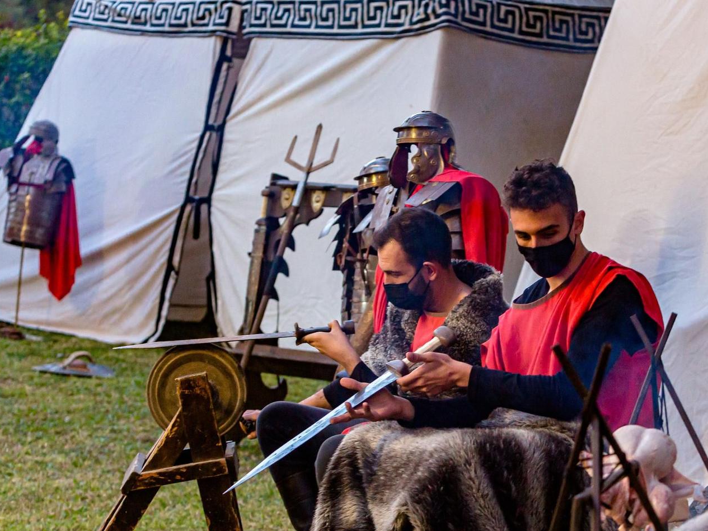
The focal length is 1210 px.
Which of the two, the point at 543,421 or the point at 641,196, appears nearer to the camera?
the point at 543,421

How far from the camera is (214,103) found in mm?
8704

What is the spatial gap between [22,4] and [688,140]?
16581 millimetres

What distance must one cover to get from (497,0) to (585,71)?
782 millimetres

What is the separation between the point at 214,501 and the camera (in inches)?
131

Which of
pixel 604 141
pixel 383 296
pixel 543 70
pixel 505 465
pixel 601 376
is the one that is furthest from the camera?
pixel 543 70

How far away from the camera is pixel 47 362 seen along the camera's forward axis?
817 cm

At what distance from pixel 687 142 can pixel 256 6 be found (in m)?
4.63

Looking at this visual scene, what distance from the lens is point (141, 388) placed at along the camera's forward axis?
7588 millimetres

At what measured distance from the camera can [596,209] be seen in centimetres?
486

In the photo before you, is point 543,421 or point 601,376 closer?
point 601,376

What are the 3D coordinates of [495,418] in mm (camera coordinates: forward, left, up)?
(3022, -353, -384)

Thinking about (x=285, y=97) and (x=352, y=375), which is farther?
(x=285, y=97)

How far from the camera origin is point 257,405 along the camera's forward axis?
631 cm

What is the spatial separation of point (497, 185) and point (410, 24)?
1.16 metres

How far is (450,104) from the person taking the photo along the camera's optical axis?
7.47m

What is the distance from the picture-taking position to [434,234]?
3.35 metres

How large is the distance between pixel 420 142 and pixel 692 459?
1.61 meters

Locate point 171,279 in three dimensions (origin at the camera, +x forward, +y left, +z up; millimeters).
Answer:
(8775, 1309, -101)

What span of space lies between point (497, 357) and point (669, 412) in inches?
61.0

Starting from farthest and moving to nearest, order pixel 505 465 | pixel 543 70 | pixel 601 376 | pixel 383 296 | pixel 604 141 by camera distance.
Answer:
pixel 543 70 > pixel 604 141 > pixel 383 296 > pixel 505 465 > pixel 601 376

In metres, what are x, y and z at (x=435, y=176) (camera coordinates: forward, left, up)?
(4.82, -0.32, 0.35)

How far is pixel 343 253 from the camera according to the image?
18.8ft
